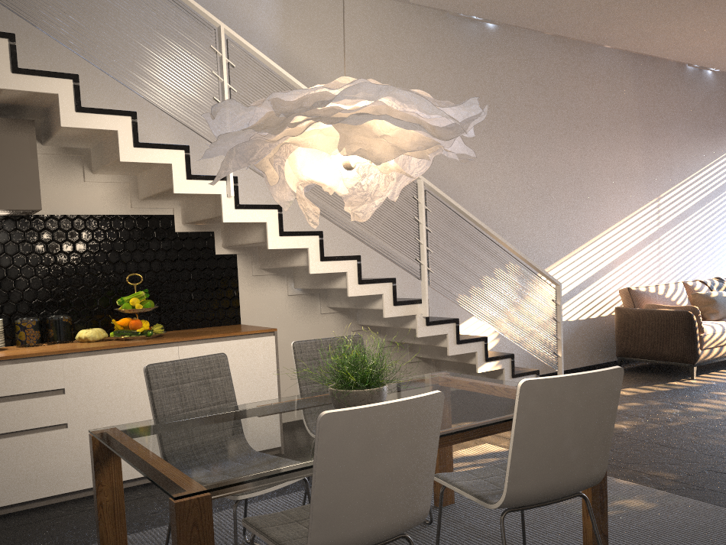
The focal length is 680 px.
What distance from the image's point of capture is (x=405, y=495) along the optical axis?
197cm

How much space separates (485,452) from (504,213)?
2.95 metres

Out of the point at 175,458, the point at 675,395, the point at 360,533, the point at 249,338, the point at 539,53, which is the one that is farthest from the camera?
the point at 539,53

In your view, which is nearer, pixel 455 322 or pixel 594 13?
pixel 455 322

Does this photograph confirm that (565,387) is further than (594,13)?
No

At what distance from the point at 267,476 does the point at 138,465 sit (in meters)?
0.45

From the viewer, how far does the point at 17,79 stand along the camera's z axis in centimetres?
351

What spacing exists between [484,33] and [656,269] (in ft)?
11.9

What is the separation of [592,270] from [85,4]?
5.72m

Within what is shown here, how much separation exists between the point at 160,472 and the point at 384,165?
1355 mm

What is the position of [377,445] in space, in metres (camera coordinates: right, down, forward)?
(0.04, 0.48, 1.86)

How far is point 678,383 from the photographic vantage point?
21.5 ft

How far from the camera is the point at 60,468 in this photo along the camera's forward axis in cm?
382

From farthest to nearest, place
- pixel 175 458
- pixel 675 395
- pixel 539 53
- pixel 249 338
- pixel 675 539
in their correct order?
pixel 539 53, pixel 675 395, pixel 249 338, pixel 675 539, pixel 175 458

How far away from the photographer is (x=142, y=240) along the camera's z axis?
4.72 m

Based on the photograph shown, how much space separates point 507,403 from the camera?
106 inches

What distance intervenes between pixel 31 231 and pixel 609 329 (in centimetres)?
601

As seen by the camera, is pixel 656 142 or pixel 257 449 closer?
pixel 257 449

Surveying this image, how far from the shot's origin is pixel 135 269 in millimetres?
4683

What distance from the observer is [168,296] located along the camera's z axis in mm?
4809

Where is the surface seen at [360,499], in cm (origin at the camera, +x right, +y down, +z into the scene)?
(-1, 64, 187)

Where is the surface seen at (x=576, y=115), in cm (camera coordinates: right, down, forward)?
(227, -167, 737)

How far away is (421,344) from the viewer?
5.48 m
